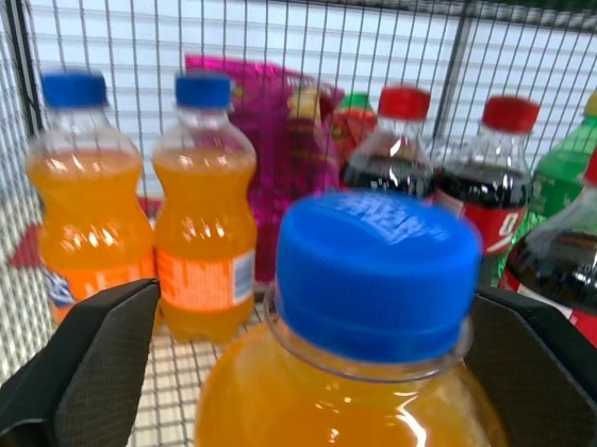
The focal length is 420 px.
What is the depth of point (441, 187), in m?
0.266
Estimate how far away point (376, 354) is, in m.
0.062
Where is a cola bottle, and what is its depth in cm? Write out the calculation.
Location: (483, 181)
Edges: (445, 163), (527, 201)
Span in pixels = √((527 − 445)² + (201 − 163)²) = 90 px
Actual span ≈ 5.4 cm
Distance = focal length × actual span / span in pixels = 420 × 5.4 / 90 = 25.2 cm
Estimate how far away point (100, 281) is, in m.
0.231
